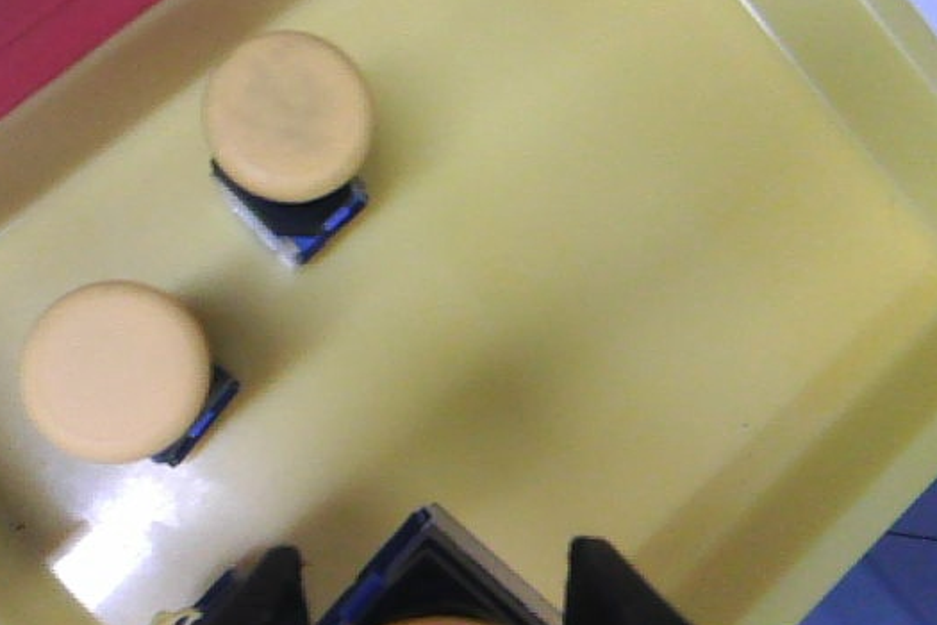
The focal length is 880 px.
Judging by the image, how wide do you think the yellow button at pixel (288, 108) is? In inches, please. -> about 1.5 inches
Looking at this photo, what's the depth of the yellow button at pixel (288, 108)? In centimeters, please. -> about 20.1 centimeters
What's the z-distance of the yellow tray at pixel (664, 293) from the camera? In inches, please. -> about 11.4 inches
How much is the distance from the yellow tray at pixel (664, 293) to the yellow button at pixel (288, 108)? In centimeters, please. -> about 14.5 centimeters
